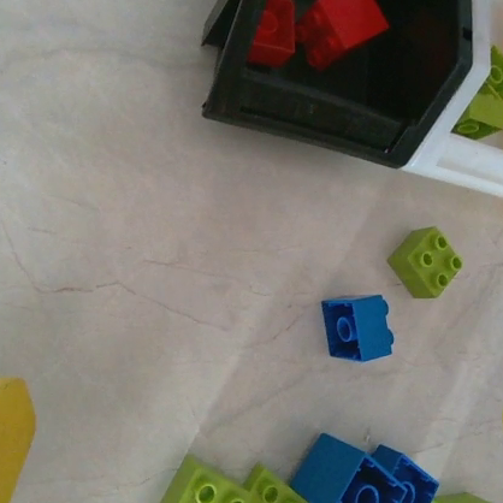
Answer true or false: in the wrist camera view, the gripper is to the right of the lone lime brick at (425, 261). -> false
If someone blew on the blue brick at (356, 327) from the side facing away from the middle of the photo, which way would it drift in the image, right or left? -> left
